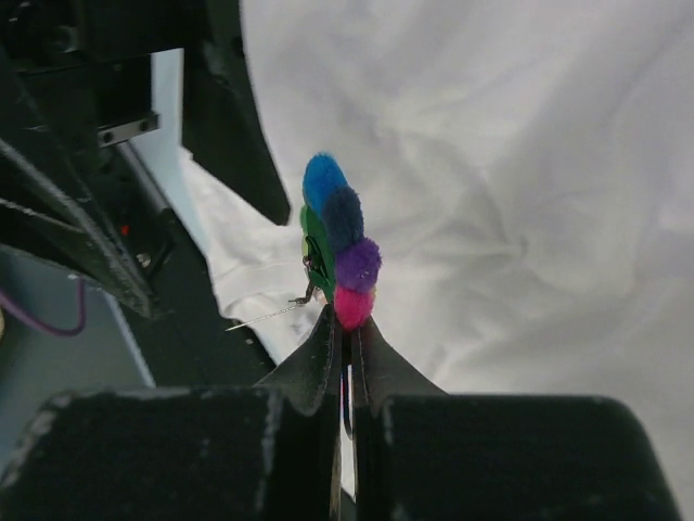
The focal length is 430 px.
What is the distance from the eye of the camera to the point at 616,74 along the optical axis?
0.721 feet

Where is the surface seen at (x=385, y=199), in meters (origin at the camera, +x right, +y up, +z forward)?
(0.023, 0.043, 0.288)

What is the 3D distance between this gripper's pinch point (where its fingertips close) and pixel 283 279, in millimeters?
186

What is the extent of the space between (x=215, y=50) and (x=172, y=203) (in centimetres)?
26.3

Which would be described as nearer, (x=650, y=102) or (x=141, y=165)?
(x=650, y=102)

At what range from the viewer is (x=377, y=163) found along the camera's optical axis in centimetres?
29.3

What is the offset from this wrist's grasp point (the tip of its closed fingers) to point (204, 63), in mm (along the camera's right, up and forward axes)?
(-65, 106, 39)

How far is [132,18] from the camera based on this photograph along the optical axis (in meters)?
0.169

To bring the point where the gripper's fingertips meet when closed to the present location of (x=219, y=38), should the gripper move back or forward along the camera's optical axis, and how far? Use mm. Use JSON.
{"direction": "forward", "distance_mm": 29}

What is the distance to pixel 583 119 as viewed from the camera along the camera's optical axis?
8.88 inches

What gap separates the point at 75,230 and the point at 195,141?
87 mm

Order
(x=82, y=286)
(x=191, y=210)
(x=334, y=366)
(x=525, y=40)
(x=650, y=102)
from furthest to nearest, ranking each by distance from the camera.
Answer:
1. (x=82, y=286)
2. (x=191, y=210)
3. (x=525, y=40)
4. (x=650, y=102)
5. (x=334, y=366)

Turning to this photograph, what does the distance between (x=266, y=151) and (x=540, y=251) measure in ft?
0.506

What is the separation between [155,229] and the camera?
0.419 metres

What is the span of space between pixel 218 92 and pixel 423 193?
13.8cm

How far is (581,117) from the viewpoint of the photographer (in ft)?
0.743

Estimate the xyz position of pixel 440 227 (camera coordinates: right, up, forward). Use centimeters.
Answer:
(5.5, 2.2, 26.5)

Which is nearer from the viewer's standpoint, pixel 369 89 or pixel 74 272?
pixel 74 272

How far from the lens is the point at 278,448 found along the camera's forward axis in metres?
0.034

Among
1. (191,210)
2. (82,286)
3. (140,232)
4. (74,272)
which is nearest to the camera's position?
(74,272)

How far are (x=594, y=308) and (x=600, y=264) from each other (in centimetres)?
2.3

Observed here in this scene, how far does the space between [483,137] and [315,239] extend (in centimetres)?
15.6

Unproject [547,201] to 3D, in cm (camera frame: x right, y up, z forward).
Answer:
(10.7, 3.4, 23.1)

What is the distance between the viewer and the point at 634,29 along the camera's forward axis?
0.218 metres

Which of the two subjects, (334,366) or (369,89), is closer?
(334,366)

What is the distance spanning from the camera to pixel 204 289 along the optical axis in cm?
37.4

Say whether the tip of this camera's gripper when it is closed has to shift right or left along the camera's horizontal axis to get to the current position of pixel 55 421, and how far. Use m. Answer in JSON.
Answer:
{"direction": "left", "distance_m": 0.022}
